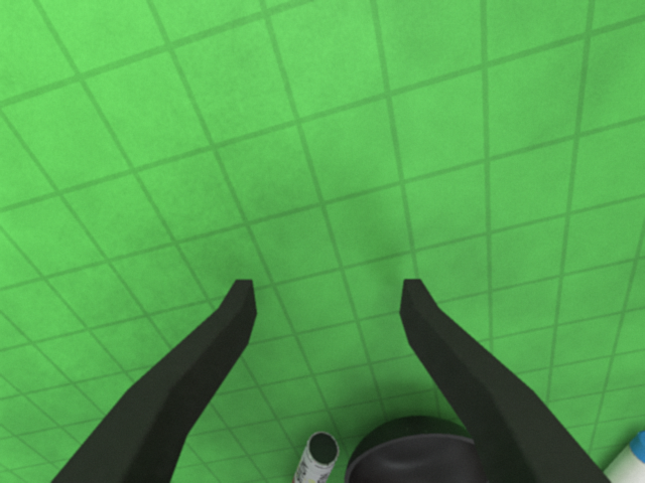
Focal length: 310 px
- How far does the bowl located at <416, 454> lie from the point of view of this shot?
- 218 mm.
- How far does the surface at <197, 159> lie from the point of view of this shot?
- 122 mm.
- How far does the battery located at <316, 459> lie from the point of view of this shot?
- 193 mm.
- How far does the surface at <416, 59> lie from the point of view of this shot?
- 107 mm.
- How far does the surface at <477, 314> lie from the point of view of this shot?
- 163 mm.
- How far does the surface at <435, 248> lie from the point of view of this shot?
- 143 mm.
